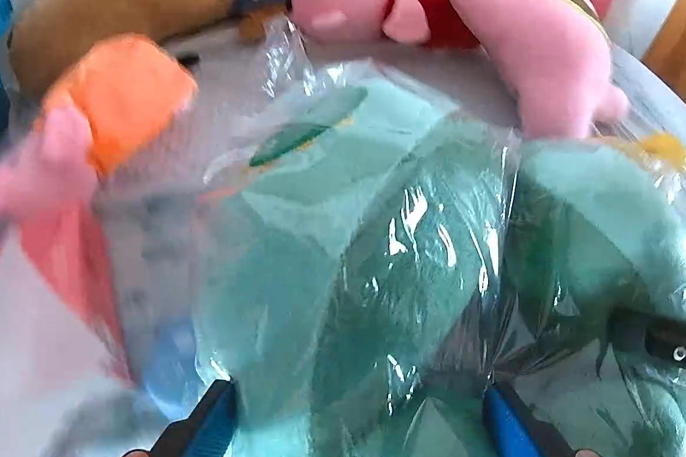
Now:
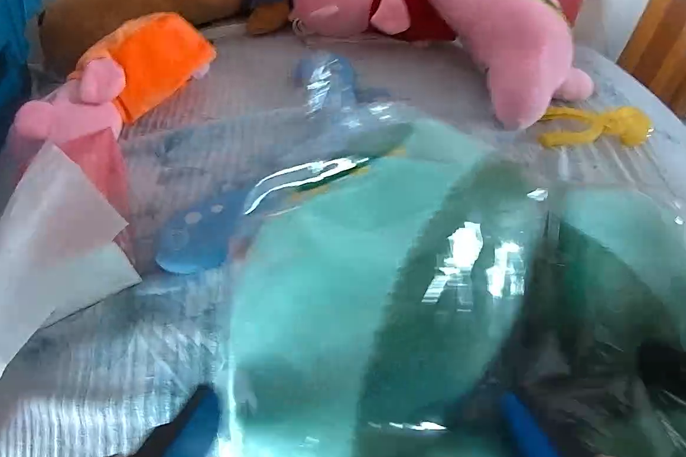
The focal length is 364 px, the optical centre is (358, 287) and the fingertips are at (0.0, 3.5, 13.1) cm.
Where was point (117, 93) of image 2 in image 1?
[84, 148]
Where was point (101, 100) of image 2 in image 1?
[67, 160]
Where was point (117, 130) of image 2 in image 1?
[91, 190]
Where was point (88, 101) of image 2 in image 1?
[52, 163]
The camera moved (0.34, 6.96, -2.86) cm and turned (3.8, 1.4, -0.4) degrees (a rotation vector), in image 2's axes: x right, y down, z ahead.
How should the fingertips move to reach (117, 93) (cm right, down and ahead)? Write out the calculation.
In image 1: (84, 148)
Lens distortion: too large to triangulate
Estimated depth ≈ 20.3 cm
Right of the camera ≈ -18.4 cm
Down from the camera ≈ -14.8 cm
Offset = (right, down, depth) − fingertips = (-18.4, -14.8, 20.3) − (0.0, 3.5, 13.1) = (-18.4, -18.3, 7.2) cm
Would the fingertips close on that exact spot? no
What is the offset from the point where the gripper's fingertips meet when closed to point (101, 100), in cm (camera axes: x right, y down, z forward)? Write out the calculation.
In image 1: (67, 160)
Lens distortion: too large to triangulate
Estimated depth ≈ 19.5 cm
Right of the camera ≈ -19.2 cm
Down from the camera ≈ -14.1 cm
Offset = (right, down, depth) − fingertips = (-19.2, -14.1, 19.5) − (0.0, 3.5, 13.1) = (-19.2, -17.6, 6.4) cm
Would the fingertips close on that exact spot? no
